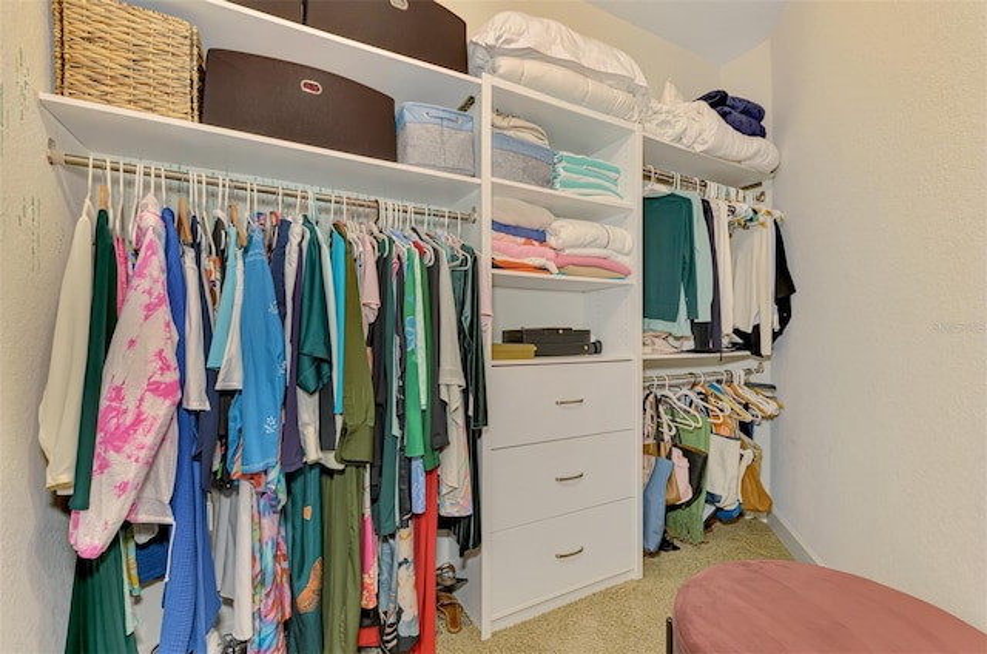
the dark hanging garment near (471, 392)/the folded pink blanket near (592, 262) closer to camera	The dark hanging garment.
the fabric storage bin with handle near (296, 104) depth (from camera)	1.49 metres.
depth at the folded white blanket near (554, 50)	1.79 metres.
the black box on shelf depth estimate	1.93 metres.
